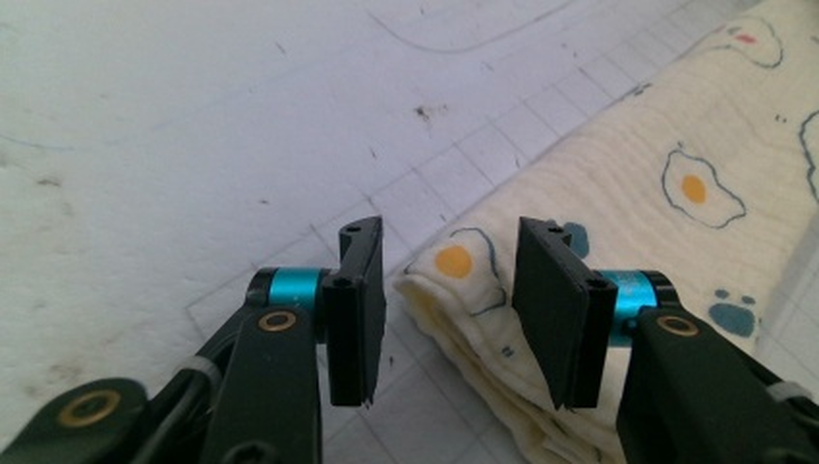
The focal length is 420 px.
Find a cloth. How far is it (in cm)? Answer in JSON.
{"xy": [678, 182], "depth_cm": 13.8}
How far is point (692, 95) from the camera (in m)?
0.156
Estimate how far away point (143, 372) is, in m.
0.099
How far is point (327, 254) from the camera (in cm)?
12.2
